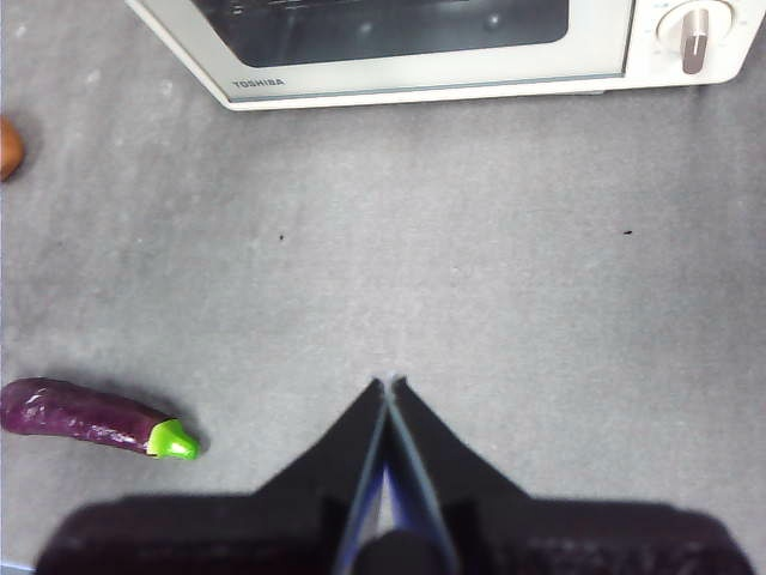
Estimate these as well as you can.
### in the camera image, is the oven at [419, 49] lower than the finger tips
No

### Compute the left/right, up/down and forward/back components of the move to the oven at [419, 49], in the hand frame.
Right 0.018 m; up 0.088 m; forward 0.271 m

